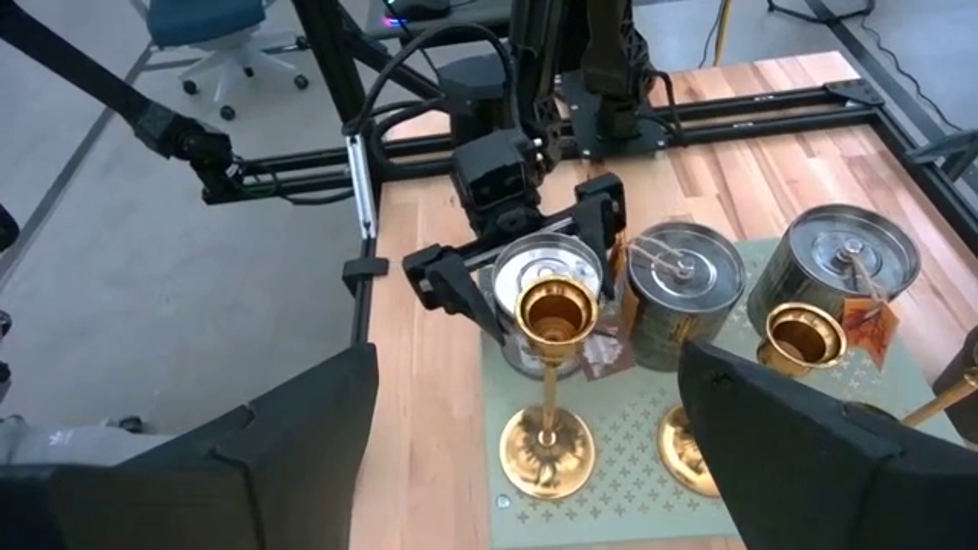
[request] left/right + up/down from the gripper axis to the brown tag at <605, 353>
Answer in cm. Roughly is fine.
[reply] To line the gripper up with the brown tag at <605, 353> in its own frame, it should move 8 centimetres right and 14 centimetres down.
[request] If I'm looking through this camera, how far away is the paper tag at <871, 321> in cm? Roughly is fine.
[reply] The camera is 31 centimetres from the paper tag at <871, 321>.
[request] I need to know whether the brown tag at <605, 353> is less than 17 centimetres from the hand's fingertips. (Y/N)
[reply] N
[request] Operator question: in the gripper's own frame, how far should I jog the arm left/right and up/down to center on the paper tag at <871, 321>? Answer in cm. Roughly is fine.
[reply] To center the paper tag at <871, 321> on the tool axis, the gripper moves 23 centimetres right and 8 centimetres down.
